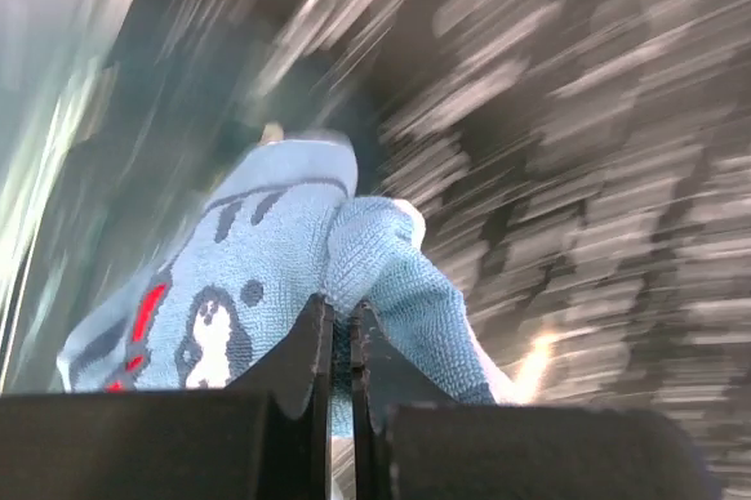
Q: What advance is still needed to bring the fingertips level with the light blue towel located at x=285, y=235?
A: 3 centimetres.
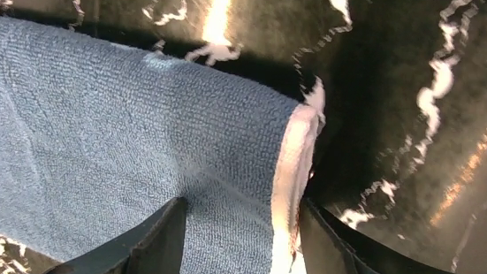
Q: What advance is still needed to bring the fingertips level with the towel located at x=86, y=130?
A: 2 centimetres.
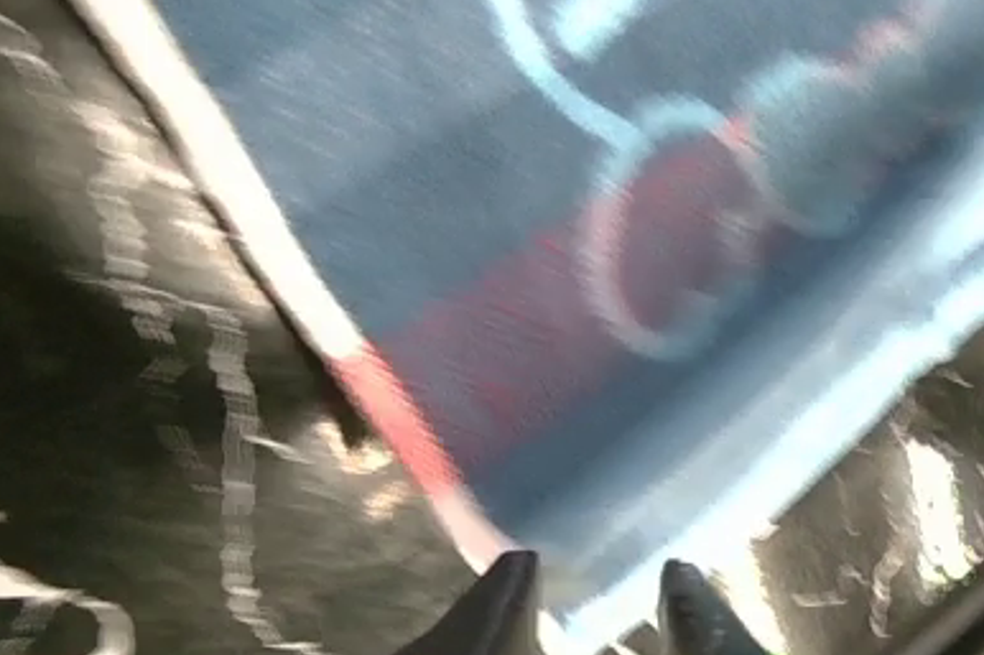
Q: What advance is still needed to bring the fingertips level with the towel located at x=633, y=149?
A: 9 centimetres.
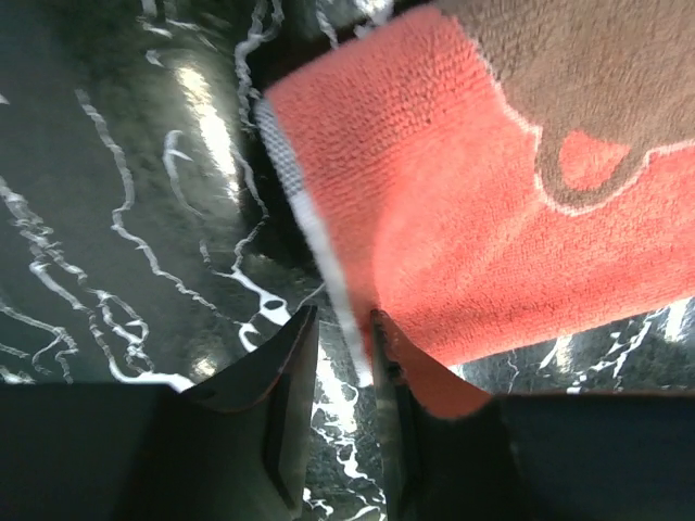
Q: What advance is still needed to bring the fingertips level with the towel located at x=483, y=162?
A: 2 centimetres.
